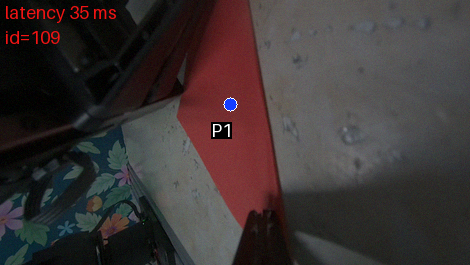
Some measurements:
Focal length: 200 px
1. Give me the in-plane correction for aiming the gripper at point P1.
Left: 1 centimeter, up: 4 centimeters.
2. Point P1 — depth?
About 10 centimeters.
